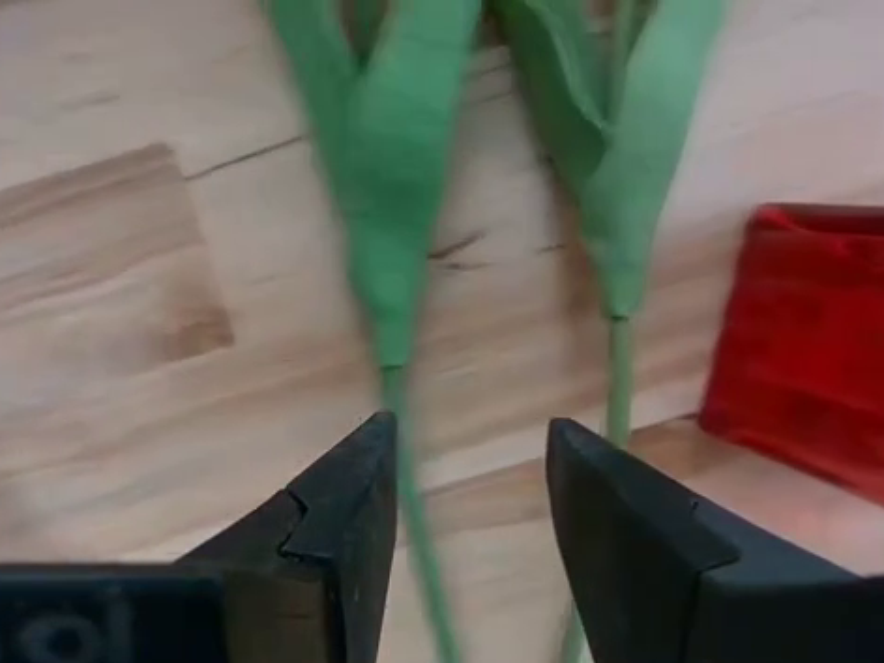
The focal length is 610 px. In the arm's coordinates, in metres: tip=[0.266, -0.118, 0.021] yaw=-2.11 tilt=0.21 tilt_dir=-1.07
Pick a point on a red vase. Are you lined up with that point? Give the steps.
Red vase: at (864, 384)
Going straight down, the gripper lands at: (458, 408)
Offset right in the image ≈ 0.069 m
Offset up in the image ≈ 0.011 m
Image right, in the arm's axes = (cos(yaw), sin(yaw)) = (cos(-2.11), sin(-2.11)) = (-0.513, -0.858)
Image up, in the arm's axes = (-sin(yaw), cos(yaw)) = (0.858, -0.513)
Move = offset right × image right + offset up × image up = 0.069 × (-0.513, -0.858) + 0.011 × (0.858, -0.513) = (-0.026, -0.065) m
New position = tip + move = (0.266, -0.118) + (-0.026, -0.065) = (0.240, -0.183) m
Distance to move = √((-0.026)² + (-0.065)²) = 0.070 m
Lined up (within 0.02 m)? 0.070 ≥ 0.02, so no
